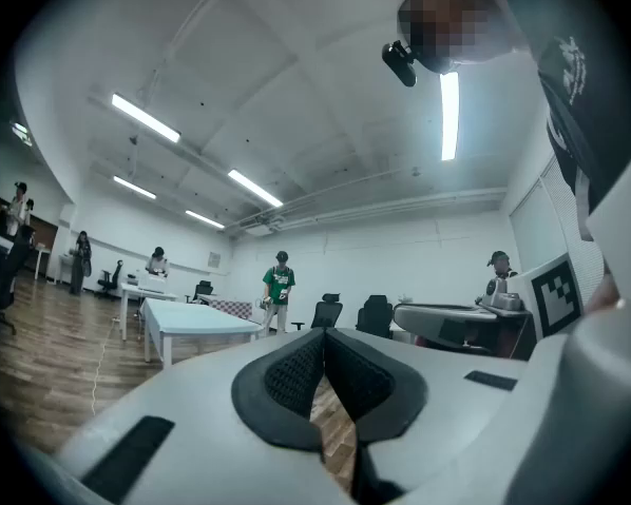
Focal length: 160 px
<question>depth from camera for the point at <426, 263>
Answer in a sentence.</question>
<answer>From the lens, the point at <426, 263> is about 250.1 cm away.</answer>
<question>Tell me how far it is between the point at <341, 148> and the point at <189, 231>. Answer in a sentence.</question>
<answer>The vector from the point at <341, 148> to the point at <189, 231> has a length of 538.2 cm.</answer>
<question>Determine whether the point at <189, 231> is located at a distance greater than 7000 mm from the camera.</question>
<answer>nope</answer>
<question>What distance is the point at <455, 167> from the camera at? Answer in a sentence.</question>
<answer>The point at <455, 167> lies at roughly 224.3 cm from the camera.</answer>
